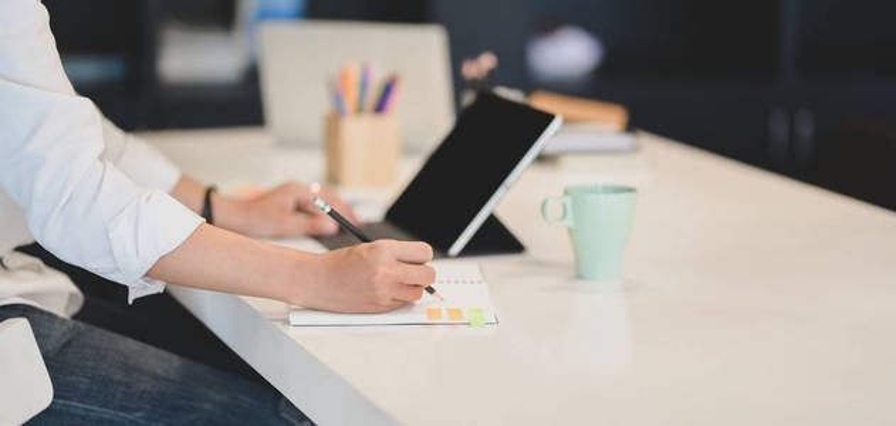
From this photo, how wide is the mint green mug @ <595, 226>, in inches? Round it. 4 in
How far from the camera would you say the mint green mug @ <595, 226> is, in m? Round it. 1.66 m
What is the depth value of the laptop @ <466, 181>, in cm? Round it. 180 cm
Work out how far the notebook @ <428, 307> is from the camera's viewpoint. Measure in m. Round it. 1.56 m
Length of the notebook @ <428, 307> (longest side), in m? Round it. 0.20 m
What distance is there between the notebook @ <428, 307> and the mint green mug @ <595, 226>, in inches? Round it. 9 in
